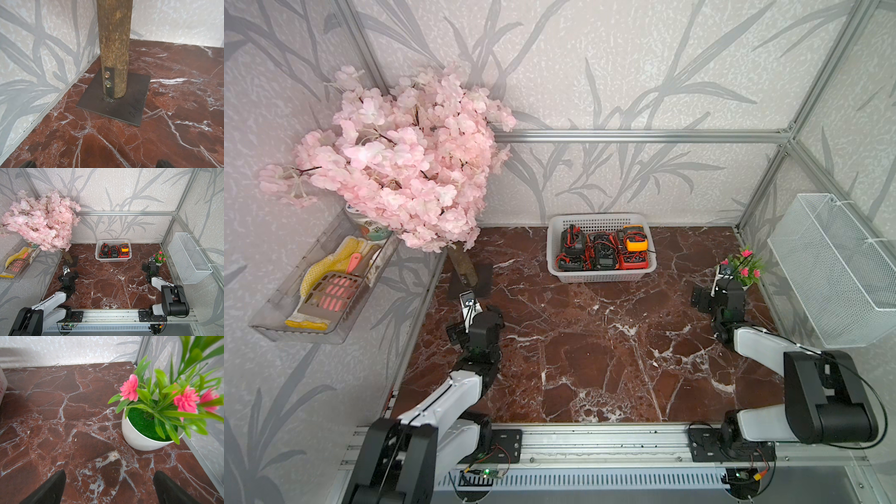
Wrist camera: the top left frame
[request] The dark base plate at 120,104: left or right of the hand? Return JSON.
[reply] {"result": "right"}
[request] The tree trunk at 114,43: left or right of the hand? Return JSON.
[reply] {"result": "right"}
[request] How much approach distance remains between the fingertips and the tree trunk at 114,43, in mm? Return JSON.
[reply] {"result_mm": 146}
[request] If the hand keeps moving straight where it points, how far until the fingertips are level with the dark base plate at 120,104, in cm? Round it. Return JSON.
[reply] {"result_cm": 17}
